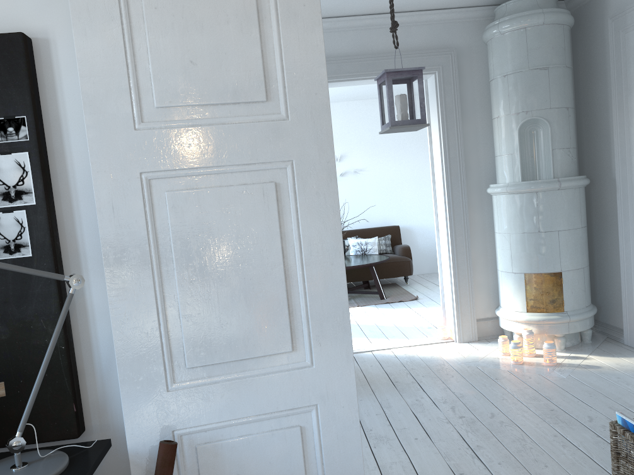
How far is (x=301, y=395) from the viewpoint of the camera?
1629mm

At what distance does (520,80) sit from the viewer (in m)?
4.30

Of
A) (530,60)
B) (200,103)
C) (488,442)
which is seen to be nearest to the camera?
(200,103)

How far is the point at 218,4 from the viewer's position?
1.52 metres

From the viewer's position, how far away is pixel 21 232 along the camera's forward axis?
5.17 feet

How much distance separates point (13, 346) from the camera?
1594mm

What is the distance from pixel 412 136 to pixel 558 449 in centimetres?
654

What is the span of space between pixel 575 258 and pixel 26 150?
12.9 feet

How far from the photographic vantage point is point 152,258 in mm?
1516

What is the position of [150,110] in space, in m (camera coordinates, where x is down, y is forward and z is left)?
(-0.34, 1.50, 0.45)

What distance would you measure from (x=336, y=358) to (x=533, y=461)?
1.63m

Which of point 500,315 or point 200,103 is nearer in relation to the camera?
point 200,103

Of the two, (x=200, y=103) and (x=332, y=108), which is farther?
(x=332, y=108)

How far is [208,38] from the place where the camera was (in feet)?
5.00

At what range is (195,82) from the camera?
152 cm

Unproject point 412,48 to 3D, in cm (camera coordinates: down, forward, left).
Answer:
(-158, 472, -80)

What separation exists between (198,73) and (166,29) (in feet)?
0.45

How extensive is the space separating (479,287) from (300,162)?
3.67m

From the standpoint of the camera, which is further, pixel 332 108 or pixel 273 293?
pixel 332 108

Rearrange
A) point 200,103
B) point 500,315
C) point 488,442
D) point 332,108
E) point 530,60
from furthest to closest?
point 332,108 → point 500,315 → point 530,60 → point 488,442 → point 200,103

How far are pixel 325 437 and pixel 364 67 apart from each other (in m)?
3.62

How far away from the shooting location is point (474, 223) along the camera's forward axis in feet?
15.9

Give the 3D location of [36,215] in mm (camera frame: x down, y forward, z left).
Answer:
(-61, 1578, 792)
